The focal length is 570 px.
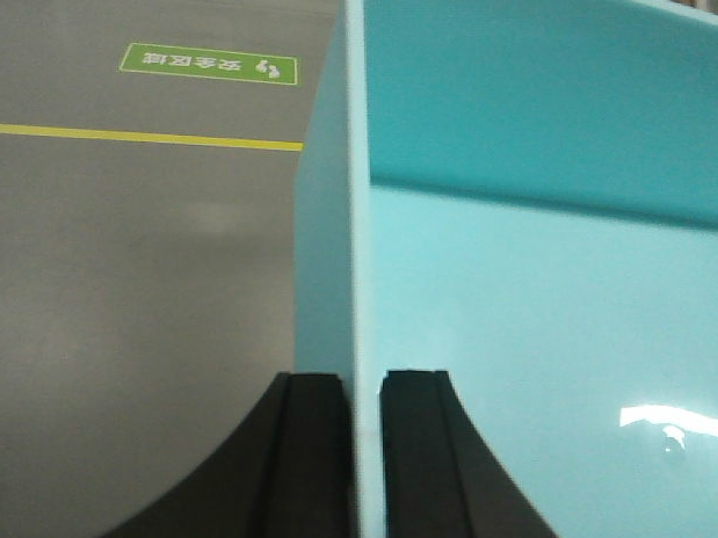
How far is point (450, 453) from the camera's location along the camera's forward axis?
0.284ft

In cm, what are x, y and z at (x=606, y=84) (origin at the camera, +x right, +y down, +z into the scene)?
(9.5, -7.2, 22.1)

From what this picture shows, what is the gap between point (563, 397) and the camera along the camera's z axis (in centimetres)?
22.8

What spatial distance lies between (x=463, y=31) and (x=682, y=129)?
0.387 ft

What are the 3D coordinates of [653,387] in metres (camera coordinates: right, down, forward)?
(0.126, 0.051, 0.250)

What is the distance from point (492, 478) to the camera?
0.08 m

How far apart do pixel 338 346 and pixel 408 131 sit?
0.12 metres

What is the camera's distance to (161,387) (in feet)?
4.21

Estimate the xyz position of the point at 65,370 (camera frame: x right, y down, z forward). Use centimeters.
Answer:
(-67.8, 23.4, 133.3)

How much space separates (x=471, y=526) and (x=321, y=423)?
0.03 metres

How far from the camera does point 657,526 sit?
22.1 cm

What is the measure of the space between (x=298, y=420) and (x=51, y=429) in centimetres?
134.0

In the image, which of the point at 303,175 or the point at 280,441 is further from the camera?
the point at 303,175

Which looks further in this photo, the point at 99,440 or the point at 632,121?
the point at 99,440

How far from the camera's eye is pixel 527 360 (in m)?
0.23

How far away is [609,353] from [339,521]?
19.8 cm

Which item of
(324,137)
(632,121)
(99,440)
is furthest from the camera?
(99,440)

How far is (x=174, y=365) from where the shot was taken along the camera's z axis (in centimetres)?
131.5

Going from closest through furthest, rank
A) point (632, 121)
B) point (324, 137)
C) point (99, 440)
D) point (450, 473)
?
1. point (450, 473)
2. point (324, 137)
3. point (632, 121)
4. point (99, 440)

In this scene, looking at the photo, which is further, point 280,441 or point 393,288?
point 393,288

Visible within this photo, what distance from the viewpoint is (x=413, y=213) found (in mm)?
236

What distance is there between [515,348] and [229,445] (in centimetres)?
15.9

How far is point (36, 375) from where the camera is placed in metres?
1.31
